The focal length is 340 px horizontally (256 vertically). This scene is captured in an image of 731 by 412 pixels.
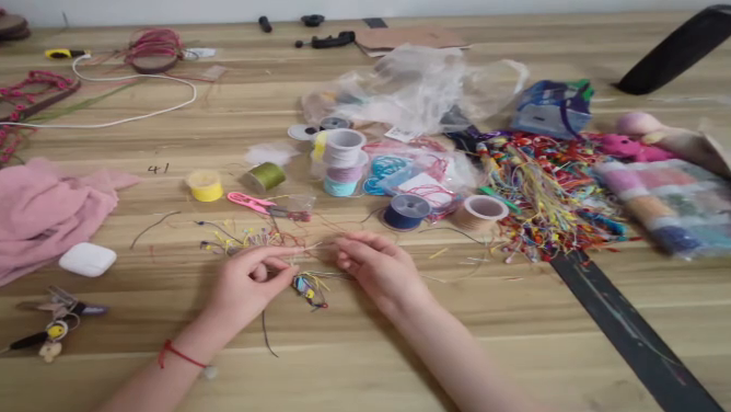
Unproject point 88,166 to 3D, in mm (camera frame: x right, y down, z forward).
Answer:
(-422, -82, 430)

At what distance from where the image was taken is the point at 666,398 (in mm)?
408

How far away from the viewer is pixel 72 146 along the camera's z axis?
1.502 ft

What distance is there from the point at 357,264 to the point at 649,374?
293 millimetres

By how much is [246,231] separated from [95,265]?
0.186 metres

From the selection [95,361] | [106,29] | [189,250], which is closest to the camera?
[95,361]

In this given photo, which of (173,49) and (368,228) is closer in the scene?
(368,228)

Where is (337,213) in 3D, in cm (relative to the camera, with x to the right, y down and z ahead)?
(-4.0, 1.3, 47.5)

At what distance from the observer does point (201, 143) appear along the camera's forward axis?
0.522 m

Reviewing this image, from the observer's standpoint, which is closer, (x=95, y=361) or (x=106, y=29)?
(x=95, y=361)

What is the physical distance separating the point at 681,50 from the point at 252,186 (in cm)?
82.7

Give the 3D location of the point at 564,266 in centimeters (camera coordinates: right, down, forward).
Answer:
(22.3, 9.5, 49.7)

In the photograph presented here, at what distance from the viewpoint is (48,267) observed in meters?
0.322

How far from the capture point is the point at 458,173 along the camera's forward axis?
56.8 centimetres

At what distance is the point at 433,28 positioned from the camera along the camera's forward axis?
3.269ft

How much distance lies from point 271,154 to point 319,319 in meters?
0.330

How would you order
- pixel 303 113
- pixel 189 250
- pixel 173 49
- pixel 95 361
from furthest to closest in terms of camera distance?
pixel 173 49 > pixel 303 113 > pixel 189 250 > pixel 95 361

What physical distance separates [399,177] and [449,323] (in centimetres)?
27.2

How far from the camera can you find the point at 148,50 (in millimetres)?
657

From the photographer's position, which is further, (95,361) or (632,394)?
(632,394)

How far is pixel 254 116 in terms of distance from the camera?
600 millimetres

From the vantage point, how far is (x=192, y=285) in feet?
1.174

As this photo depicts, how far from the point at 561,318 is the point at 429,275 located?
138 mm
